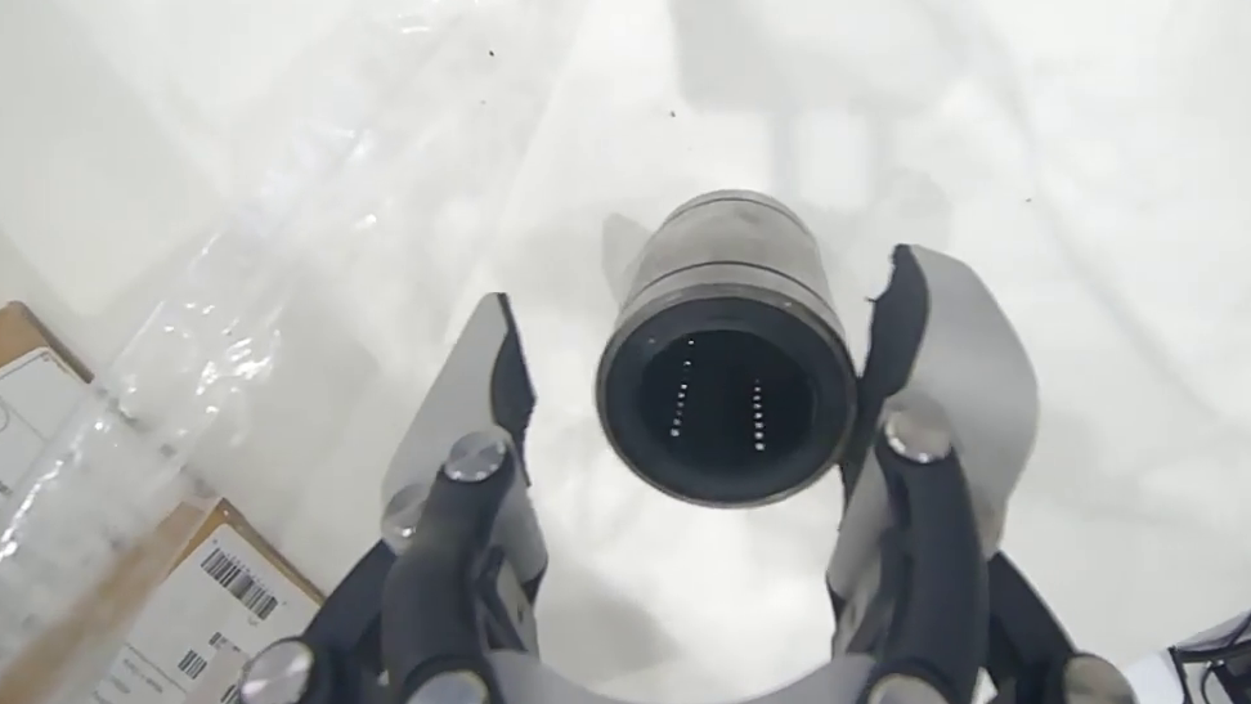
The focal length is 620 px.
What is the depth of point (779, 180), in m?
0.17
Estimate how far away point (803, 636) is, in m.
0.24
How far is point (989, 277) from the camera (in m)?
0.17
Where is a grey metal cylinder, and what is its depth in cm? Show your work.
Position in the image: (726, 377)
Edge pixels: (595, 391), (838, 319)
Apparent size = √((838 - 595)² + (391 - 319)²) = 253 px
Physical size ≈ 4.7 cm
Distance from the camera = focal length · physical size / apparent size = 620 · 4.7 / 253 = 11.5 cm
